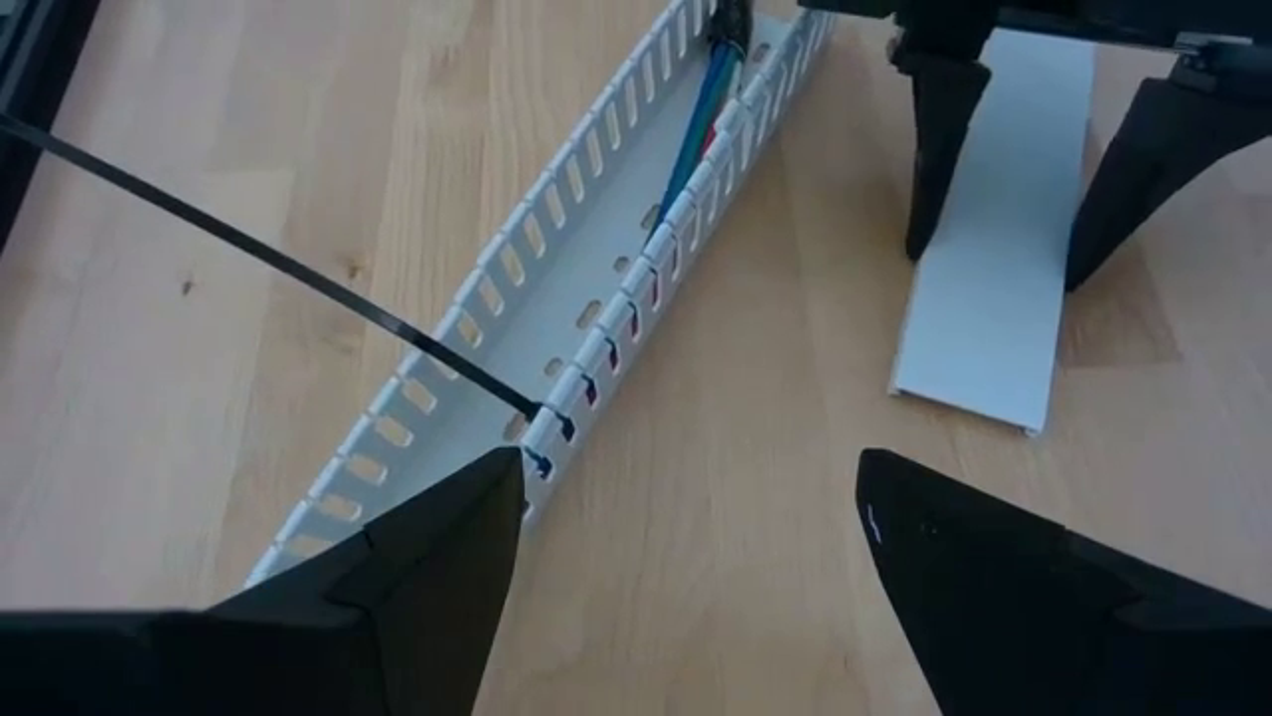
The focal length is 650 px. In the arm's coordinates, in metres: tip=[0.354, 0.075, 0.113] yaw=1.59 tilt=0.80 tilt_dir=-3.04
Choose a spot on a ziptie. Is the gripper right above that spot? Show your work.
Ziptie: pixel (261, 259)
Going straight down, the gripper lands at: (702, 574)
Offset right in the picture ≈ -0.181 m
Offset up in the picture ≈ 0.128 m
Picture right, in the arm's axes = (cos(yaw), sin(yaw)) = (cos(1.59), sin(1.59)) = (-0.019, 1.000)
Picture up, in the arm's axes = (-sin(yaw), cos(yaw)) = (-1.000, -0.019)
Move = offset right × picture right + offset up × picture up = -0.181 × (-0.019, 1.000) + 0.128 × (-1.000, -0.019) = (-0.125, -0.183) m
New position = tip + move = (0.354, 0.075) + (-0.125, -0.183) = (0.229, -0.108) m
Length of the move = √((-0.125)² + (-0.183)²) = 0.222 m
Lined up (within 0.02 m)? 0.222 ≥ 0.02, so no
